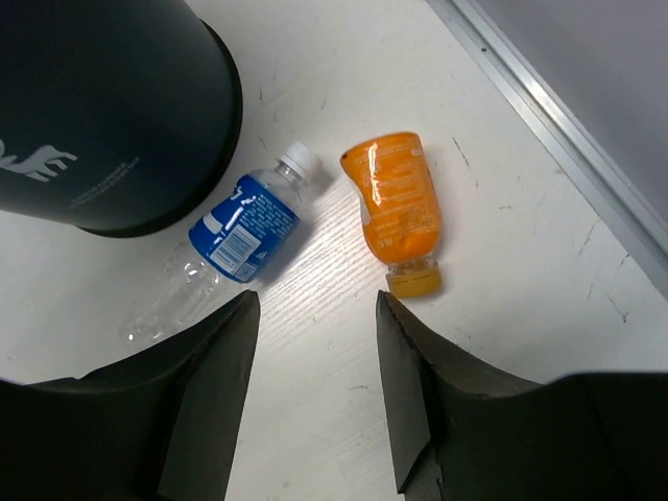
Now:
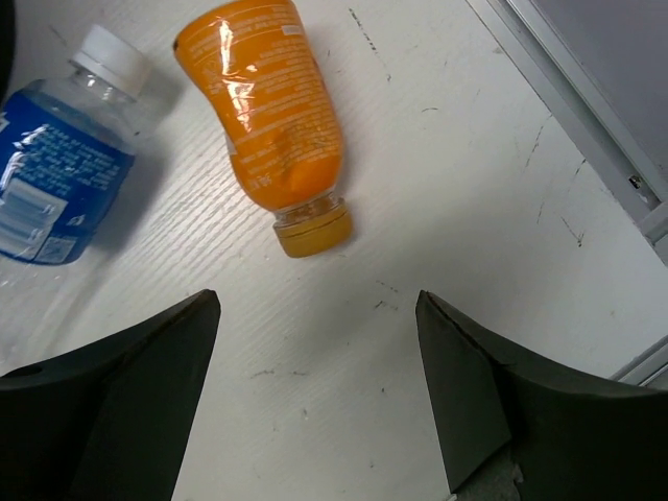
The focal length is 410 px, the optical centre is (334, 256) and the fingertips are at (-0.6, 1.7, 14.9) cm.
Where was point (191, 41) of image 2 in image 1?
[356, 155]
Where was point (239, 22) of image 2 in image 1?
[386, 147]
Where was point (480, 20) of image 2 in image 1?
[547, 150]
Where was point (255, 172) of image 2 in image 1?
[383, 236]
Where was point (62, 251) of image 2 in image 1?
[248, 273]
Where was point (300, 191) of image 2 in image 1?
[409, 252]
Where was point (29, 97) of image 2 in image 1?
[255, 179]
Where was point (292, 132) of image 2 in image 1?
[410, 213]
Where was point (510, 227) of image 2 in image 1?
[566, 299]
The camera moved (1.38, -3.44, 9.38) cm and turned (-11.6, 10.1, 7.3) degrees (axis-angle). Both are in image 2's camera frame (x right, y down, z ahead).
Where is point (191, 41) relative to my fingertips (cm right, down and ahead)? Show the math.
In image 1: (356, 155)
Lens distortion: small
With the camera's turn undone = (356, 155) rotated by (11.6, -10.1, -7.3) degrees = (262, 62)
Parallax in x = 262 - 191 = 71 px
Pixels from centre = 262 - 334 = -72 px
Depth = (focal length × move right - pixels from centre × move ahead) / parallax = (410 × 1.38 - (-72) × 9.38) / 71 = (565.8 - (-675.36)) / 71 = 1241.16 / 71 = 17.5 cm
Right of the camera ≈ -6.2 cm
Down from the camera ≈ -9.3 cm
From the fingertips = (right, down, depth) - fingertips = (-6.2, -9.3, 17.5) - (-0.6, 1.7, 14.9) = (-5.6, -11.0, 2.6) cm
If I closed now, would that point be between the fingertips? no
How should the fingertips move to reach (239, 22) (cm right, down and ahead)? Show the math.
In image 1: (386, 147)
Lens distortion: small
With the camera's turn undone = (386, 147) rotated by (11.6, -10.1, -7.3) degrees = (294, 51)
Parallax in x = 294 - 239 = 55 px
Pixels from centre = 294 - 334 = -40 px
Depth = (focal length × move right - pixels from centre × move ahead) / parallax = (410 × 1.38 - (-40) × 9.38) / 55 = (565.8 - (-375.2)) / 55 = 941 / 55 = 17.1 cm
Right of the camera = (x - centre x) × depth / focal length = (239 - 334) × 17.1 / 410 = -4.0 cm
Down from the camera = (y - centre y) × depth / focal length = (22 - 256) × 17.1 / 410 = -9.8 cm
From the fingertips = (right, down, depth) - fingertips = (-4.0, -9.8, 17.1) - (-0.6, 1.7, 14.9) = (-3.4, -11.5, 2.2) cm
If I closed now, would that point be between the fingertips? no
